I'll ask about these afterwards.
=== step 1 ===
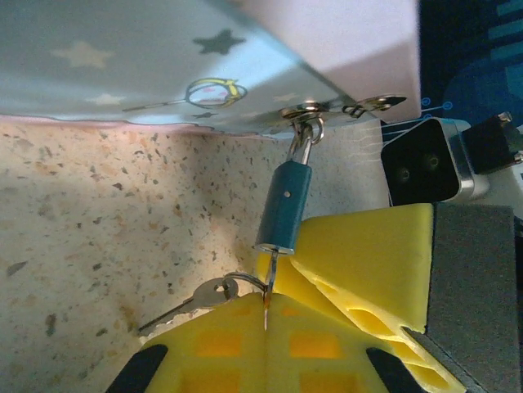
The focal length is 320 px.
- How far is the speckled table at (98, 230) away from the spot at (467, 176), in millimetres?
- 149 millimeters
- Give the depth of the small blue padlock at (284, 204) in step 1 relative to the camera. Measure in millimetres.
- 87 millimeters
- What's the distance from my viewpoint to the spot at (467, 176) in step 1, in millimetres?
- 143 millimeters
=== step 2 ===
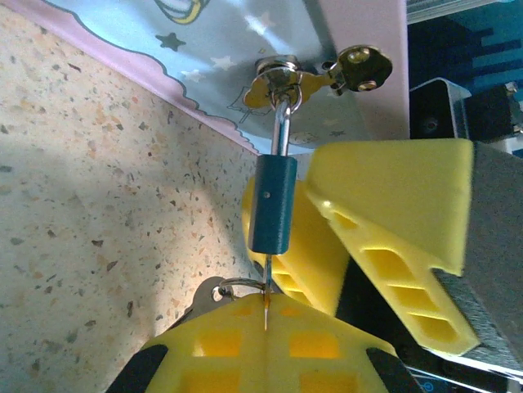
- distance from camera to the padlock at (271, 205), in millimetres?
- 80 millimeters
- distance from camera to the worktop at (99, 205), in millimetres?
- 82 millimeters
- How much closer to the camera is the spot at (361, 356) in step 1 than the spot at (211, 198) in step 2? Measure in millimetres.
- 68 millimeters
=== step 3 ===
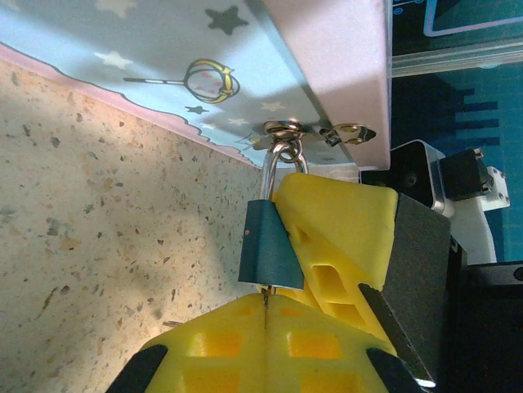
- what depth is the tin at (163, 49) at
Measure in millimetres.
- 63 millimeters
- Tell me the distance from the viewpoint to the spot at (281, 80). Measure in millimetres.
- 73 millimeters
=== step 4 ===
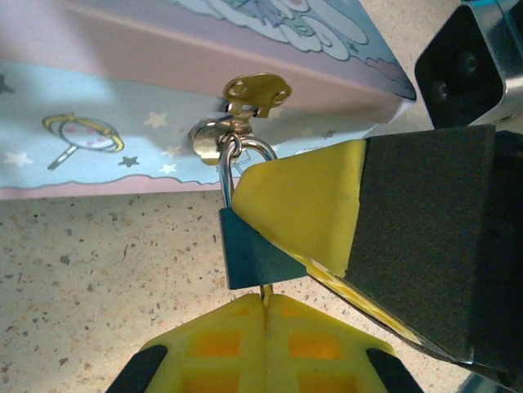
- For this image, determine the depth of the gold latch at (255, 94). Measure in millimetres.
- 89 millimeters
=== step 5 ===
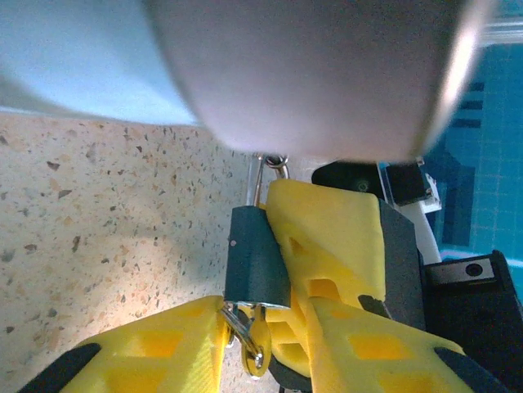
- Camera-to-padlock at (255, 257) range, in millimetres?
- 81 millimeters
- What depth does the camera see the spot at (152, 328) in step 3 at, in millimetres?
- 108 millimeters
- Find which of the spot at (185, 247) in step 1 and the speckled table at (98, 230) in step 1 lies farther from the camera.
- The spot at (185, 247) in step 1
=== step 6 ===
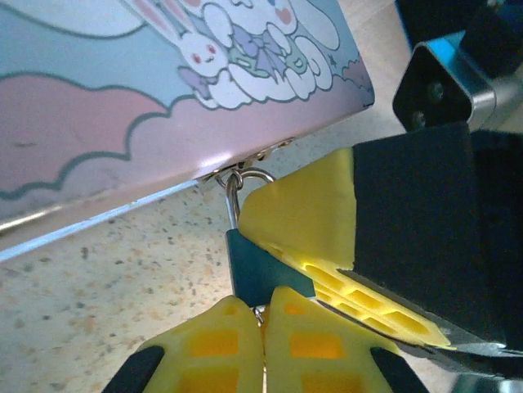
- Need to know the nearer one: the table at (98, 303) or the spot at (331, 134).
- The table at (98, 303)
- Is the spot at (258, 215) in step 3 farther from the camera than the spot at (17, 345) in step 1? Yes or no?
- Yes
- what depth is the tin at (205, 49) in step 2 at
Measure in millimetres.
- 79 millimeters
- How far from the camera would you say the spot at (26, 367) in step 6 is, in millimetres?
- 94 millimeters
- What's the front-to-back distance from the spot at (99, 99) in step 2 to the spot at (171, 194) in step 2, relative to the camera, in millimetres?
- 24 millimeters
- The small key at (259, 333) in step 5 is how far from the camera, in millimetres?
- 81 millimeters
